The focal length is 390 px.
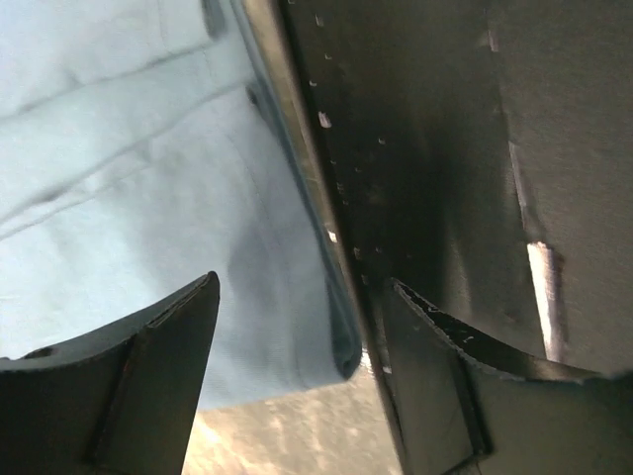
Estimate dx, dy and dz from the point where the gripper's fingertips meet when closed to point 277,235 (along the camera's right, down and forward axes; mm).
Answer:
(-10, -20, 10)

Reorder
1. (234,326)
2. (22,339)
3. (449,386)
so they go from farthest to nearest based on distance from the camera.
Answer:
(22,339), (234,326), (449,386)

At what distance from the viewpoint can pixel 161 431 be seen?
98mm

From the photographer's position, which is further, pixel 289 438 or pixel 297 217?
pixel 289 438

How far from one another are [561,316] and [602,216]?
0.04 meters

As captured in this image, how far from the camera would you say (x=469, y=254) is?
0.452ft

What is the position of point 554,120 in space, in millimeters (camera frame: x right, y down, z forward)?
(75, -37, 120)

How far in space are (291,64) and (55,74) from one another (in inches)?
4.24

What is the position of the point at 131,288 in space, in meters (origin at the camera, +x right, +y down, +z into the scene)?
(-0.089, 0.023, 0.186)

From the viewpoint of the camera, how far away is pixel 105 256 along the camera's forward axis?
185 millimetres

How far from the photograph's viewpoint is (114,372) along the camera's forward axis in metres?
0.07

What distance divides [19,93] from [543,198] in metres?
0.22

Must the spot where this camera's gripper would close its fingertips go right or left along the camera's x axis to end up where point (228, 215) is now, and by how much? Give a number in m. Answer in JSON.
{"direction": "left", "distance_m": 0.030}

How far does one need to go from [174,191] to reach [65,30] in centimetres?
8.0

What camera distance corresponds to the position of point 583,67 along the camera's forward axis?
115 millimetres

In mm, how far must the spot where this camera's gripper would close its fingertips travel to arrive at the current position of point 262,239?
27

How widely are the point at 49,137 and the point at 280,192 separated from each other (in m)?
0.11

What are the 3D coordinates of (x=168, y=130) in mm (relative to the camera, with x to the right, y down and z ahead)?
(-61, -46, 160)

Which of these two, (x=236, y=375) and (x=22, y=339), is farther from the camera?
(x=22, y=339)

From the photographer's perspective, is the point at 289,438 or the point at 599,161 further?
the point at 289,438

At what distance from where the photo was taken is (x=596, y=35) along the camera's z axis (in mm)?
112

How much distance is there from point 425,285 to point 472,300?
17 mm

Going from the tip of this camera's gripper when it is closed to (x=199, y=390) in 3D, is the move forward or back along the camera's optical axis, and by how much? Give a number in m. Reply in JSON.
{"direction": "back", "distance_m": 0.021}

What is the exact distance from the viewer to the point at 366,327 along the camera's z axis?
0.16 meters

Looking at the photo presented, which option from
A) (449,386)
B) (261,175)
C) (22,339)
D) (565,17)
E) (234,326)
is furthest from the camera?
(22,339)

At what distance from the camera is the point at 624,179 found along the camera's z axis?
11.9 cm

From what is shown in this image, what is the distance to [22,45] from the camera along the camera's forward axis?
0.17 metres
